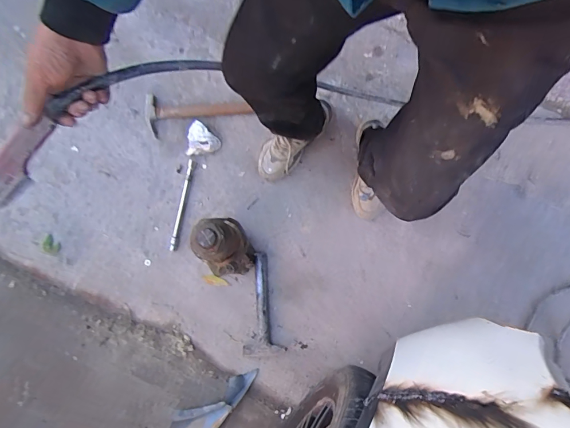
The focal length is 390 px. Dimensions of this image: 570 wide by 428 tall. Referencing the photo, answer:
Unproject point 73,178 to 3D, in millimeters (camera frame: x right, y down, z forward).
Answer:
(-616, -97, 1178)

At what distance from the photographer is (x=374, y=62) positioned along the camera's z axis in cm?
122.8

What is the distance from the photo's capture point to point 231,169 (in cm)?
115.5

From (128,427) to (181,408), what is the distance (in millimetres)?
146

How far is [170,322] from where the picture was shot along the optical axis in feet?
3.63

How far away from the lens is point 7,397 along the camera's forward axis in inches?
40.46

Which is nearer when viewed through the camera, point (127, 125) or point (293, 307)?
point (293, 307)

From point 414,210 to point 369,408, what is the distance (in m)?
0.31

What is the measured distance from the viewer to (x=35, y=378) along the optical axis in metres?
1.05

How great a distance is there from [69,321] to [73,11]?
88.0 centimetres

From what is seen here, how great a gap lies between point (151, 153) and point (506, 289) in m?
1.09

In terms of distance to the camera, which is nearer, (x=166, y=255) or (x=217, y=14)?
(x=166, y=255)

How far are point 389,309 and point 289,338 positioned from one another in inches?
11.70

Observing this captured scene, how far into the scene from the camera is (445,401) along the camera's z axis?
0.43 metres

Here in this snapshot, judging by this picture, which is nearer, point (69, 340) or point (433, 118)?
point (433, 118)

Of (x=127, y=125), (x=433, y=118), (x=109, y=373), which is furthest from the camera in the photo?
(x=127, y=125)

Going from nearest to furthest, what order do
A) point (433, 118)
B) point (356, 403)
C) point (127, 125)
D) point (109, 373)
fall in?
1. point (433, 118)
2. point (356, 403)
3. point (109, 373)
4. point (127, 125)

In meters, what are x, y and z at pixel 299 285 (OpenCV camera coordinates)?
(0.044, 0.207, 1.096)

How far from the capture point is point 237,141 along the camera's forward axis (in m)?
1.17

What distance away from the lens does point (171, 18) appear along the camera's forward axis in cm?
123.7

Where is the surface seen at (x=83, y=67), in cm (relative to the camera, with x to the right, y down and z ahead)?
(-26.3, -18.9, 54.6)

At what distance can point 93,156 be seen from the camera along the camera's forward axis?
118.7cm

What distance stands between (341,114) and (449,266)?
540mm
